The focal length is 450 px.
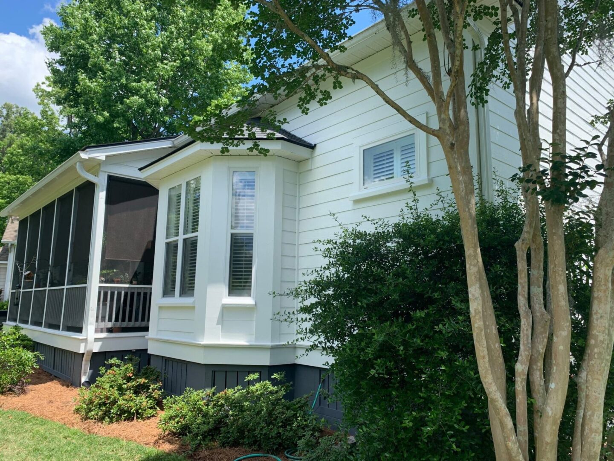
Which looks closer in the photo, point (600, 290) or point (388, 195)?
point (600, 290)

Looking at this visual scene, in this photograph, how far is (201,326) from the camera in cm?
668

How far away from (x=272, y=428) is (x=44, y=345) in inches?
338

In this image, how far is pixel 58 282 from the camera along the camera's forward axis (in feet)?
34.8

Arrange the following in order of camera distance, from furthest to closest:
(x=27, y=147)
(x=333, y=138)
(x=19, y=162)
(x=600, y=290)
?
(x=19, y=162)
(x=27, y=147)
(x=333, y=138)
(x=600, y=290)

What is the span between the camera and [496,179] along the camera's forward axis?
15.8 feet

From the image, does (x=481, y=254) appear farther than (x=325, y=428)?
No

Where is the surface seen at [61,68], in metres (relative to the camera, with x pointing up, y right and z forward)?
(6.31, -9.59, 17.59)

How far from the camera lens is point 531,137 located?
10.6 ft

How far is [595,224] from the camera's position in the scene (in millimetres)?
3227

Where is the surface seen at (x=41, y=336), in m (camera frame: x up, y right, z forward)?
(-2.56, -6.43, 10.94)

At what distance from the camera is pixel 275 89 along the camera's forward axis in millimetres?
4672

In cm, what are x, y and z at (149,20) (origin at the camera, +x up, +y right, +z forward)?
(804, -602, 1727)

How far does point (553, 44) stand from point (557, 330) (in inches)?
80.4

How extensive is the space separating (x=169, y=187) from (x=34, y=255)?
22.1 feet

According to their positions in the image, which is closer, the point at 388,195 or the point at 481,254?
the point at 481,254

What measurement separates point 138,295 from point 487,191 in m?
7.06

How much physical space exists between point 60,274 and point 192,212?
5.15 metres

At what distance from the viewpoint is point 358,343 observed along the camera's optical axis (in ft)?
11.7

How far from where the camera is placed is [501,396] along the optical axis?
9.15 feet

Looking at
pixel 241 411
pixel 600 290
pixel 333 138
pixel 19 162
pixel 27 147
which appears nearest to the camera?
pixel 600 290

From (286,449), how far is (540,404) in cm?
317

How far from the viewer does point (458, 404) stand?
306cm
